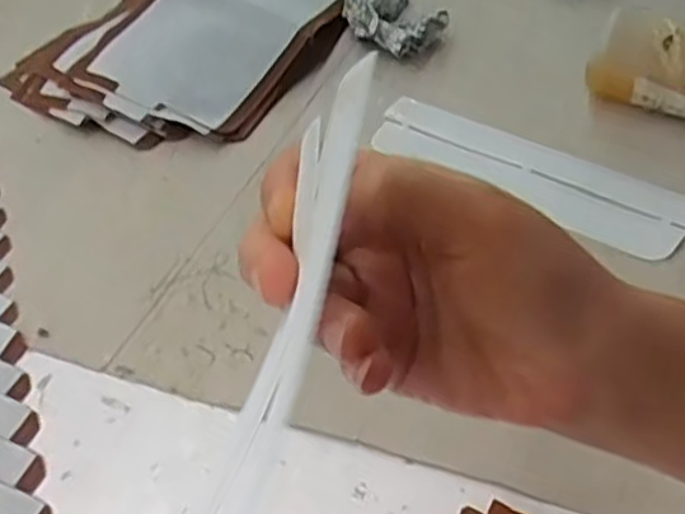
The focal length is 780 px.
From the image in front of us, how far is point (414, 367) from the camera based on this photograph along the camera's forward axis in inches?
9.08

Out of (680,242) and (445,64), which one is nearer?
(680,242)

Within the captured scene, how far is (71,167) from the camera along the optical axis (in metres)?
0.529

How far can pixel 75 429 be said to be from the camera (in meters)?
0.394

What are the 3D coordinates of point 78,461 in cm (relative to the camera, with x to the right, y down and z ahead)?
(-12.4, 9.6, 38.3)

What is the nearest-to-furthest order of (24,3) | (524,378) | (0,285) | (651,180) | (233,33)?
(524,378) < (0,285) < (651,180) < (233,33) < (24,3)

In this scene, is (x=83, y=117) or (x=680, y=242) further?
(x=83, y=117)

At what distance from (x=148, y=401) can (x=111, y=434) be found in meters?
0.023

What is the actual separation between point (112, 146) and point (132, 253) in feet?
0.345

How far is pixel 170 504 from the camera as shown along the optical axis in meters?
0.365

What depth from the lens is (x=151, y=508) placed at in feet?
1.194

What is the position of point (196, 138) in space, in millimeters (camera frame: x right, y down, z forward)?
(-101, -83, 546)

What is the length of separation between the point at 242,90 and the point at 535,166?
0.697ft

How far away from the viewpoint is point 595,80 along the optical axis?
22.05 inches

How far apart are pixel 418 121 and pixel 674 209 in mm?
186

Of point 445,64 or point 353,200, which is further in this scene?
point 445,64

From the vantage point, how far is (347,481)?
1.209 ft

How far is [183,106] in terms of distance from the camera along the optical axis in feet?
1.788

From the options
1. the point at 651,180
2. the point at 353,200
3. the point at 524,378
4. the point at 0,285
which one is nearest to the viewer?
the point at 353,200

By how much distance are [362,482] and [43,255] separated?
238 mm

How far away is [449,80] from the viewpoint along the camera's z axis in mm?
597

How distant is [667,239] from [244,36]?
1.102 ft

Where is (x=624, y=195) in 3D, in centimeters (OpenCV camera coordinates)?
(18.5, -4.0, 49.8)
